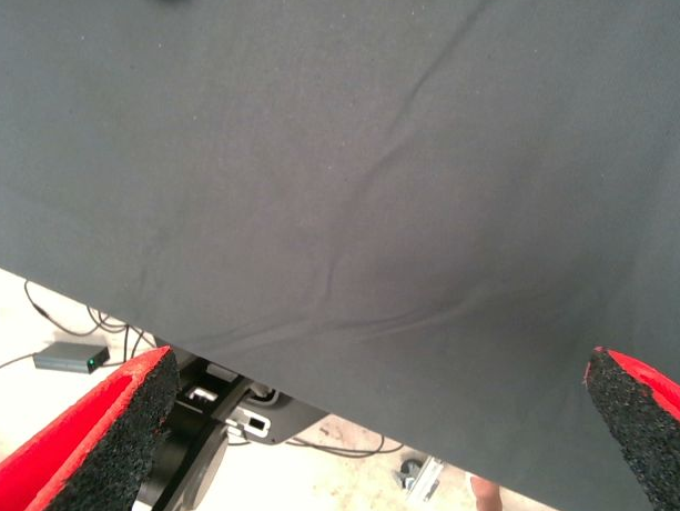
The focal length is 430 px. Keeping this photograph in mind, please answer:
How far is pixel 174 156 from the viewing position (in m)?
0.256

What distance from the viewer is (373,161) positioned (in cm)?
24.0

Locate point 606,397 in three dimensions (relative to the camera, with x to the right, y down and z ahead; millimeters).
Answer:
(57, 30, 89)

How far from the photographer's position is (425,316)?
10.32 inches

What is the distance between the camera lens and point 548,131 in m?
0.221

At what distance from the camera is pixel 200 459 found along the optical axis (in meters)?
0.537

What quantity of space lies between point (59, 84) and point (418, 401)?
0.296m

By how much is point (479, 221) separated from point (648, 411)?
17.3cm

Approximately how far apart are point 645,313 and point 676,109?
0.110m

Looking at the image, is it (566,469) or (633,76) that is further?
(566,469)

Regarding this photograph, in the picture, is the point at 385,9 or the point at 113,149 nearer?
the point at 385,9

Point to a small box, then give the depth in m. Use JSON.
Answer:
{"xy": [71, 357], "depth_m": 1.308}

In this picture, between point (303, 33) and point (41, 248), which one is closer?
point (303, 33)

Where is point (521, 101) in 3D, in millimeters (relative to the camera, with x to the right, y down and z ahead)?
(94, -79, 219)

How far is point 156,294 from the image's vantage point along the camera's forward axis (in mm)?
288

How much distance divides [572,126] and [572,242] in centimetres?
6.3

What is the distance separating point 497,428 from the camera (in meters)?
0.276

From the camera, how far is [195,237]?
0.270 m
